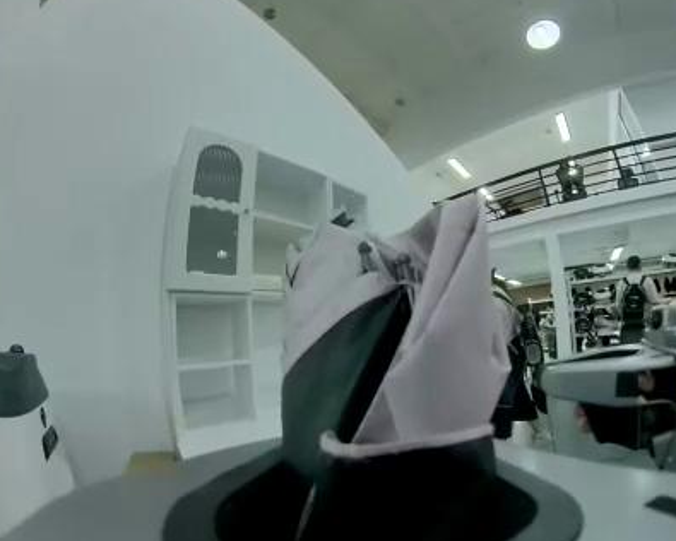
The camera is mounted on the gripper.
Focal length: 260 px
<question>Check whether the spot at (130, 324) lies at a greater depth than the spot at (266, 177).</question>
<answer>nope</answer>
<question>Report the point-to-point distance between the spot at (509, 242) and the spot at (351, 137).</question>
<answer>around 10.6 ft</answer>
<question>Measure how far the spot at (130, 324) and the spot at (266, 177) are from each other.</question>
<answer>around 2.9 ft</answer>
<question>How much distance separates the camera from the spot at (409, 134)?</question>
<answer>around 15.9 ft</answer>
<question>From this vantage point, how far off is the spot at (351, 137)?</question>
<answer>around 6.2 ft</answer>
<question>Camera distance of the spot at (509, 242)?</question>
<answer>around 12.0 ft</answer>
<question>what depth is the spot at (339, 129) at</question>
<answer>around 5.9 ft</answer>
